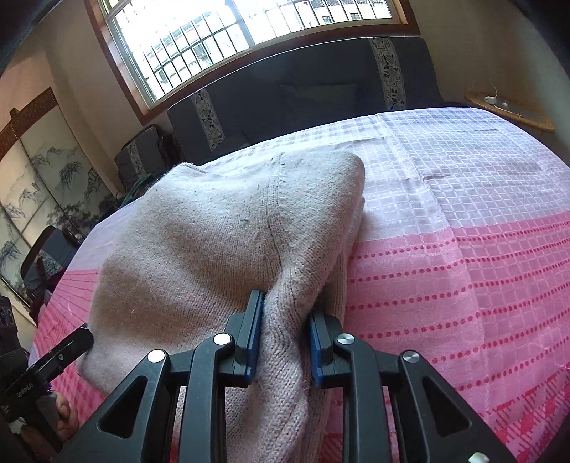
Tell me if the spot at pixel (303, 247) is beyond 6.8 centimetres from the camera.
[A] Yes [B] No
[A] Yes
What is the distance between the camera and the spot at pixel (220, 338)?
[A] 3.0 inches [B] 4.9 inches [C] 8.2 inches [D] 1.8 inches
[A] 3.0 inches
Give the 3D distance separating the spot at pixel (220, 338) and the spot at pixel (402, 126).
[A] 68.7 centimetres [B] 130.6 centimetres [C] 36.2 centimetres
[C] 36.2 centimetres
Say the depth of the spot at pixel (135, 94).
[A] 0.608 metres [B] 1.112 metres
[B] 1.112 metres
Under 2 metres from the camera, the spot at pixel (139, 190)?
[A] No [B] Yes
[B] Yes
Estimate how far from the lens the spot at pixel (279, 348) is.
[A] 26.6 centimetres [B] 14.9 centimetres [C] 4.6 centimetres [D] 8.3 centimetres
[D] 8.3 centimetres
